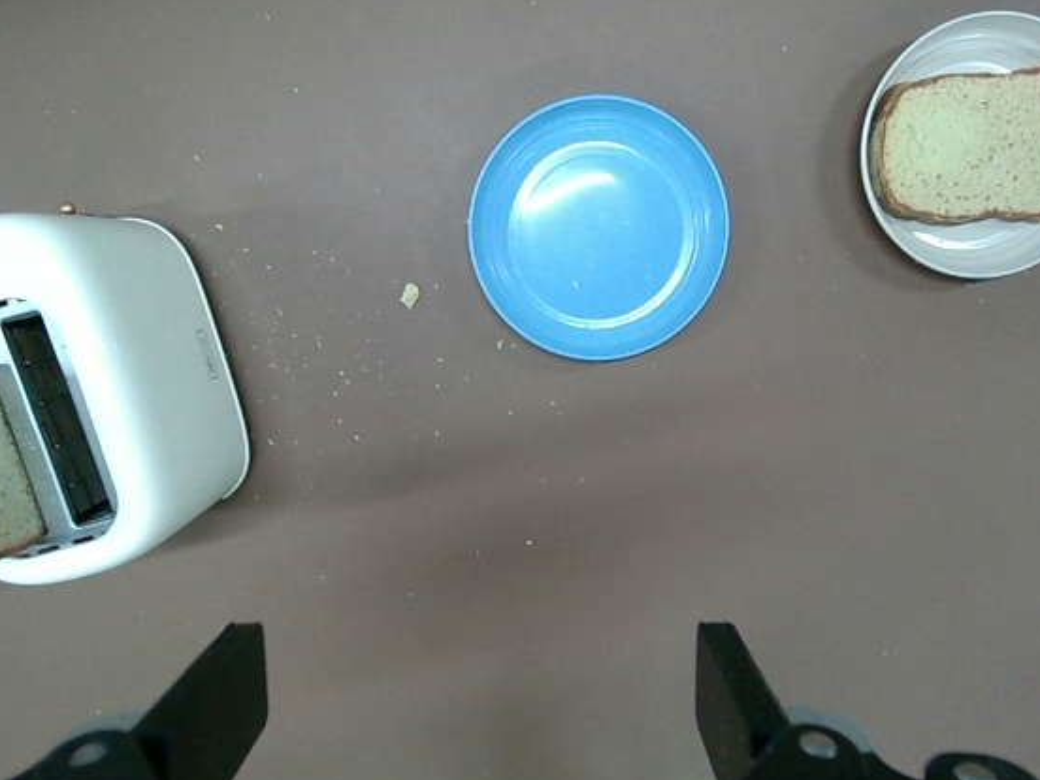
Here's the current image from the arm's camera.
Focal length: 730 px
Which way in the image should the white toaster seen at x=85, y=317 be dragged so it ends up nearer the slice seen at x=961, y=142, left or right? right
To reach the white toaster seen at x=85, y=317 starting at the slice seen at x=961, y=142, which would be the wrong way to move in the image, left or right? right
